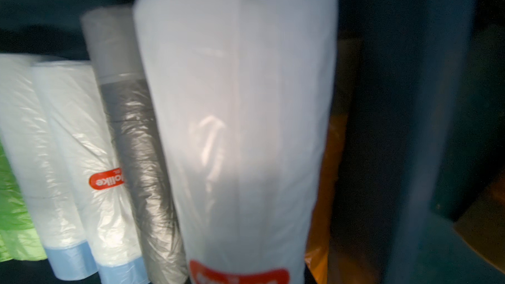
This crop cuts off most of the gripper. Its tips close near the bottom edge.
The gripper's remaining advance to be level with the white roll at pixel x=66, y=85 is 4.4 centimeters.
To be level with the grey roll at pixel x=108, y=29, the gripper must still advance 4.1 centimeters.
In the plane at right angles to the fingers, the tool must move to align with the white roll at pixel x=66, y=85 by 10.1 centimeters to the left and 7.4 centimeters up.
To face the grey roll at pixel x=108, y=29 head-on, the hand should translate 6.8 centimeters to the left and 9.8 centimeters up.
